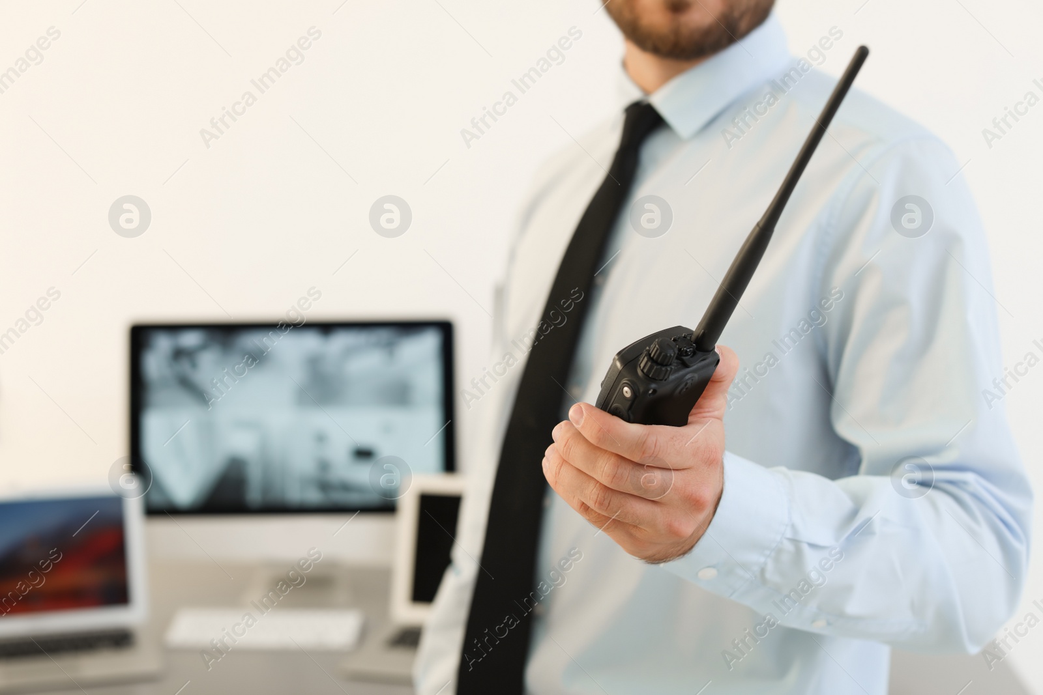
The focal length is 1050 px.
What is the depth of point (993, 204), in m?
1.48
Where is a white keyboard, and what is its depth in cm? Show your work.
Position in the image: (266, 628)
Endpoints: (168, 628), (360, 628)
Size in pixels = 360 − 168 = 192 px
Real size ≈ 31.6 cm
Distance from the camera = focal length × real size ÷ size in pixels = 1050 × 31.6 ÷ 192 = 172.8 cm
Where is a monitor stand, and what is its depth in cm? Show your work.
Position in the image: (300, 585)
Endpoints: (246, 585), (352, 588)
Size in pixels = √((352 − 246)² + (588 − 585)²) = 106 px
Real size ≈ 19.0 cm
Distance from the camera = focal length × real size ÷ size in pixels = 1050 × 19.0 ÷ 106 = 188.2 cm
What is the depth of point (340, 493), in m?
1.80
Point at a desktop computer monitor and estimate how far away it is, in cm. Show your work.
Position in the image: (287, 415)
Endpoints: (130, 424), (450, 406)
Size in pixels = √((450 − 130)² + (424 − 406)²) = 321 px
Real size ≈ 54.5 cm
Distance from the camera = focal length × real size ÷ size in pixels = 1050 × 54.5 ÷ 321 = 178.3 cm
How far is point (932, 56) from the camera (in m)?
1.56
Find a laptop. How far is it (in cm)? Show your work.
Position in the image: (411, 578)
Endpoints: (378, 680), (444, 476)
Size in pixels = √((444 − 378)² + (680 − 476)²) = 214 px
Real size ≈ 36.1 cm
Distance from the camera = focal length × real size ÷ size in pixels = 1050 × 36.1 ÷ 214 = 177.1 cm
